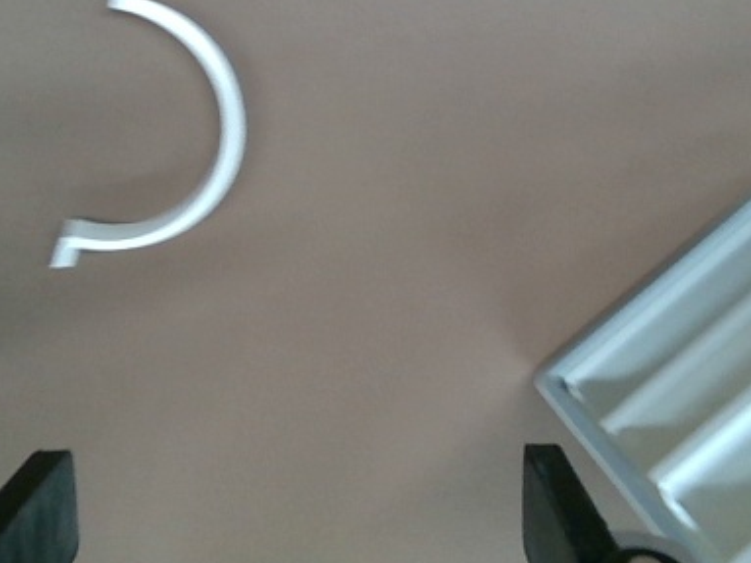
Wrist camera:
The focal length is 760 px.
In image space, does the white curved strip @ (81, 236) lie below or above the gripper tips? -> above
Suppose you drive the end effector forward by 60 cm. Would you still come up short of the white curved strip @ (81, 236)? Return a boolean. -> false
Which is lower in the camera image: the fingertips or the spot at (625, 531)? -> the spot at (625, 531)
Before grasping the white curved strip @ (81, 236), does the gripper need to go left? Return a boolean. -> true
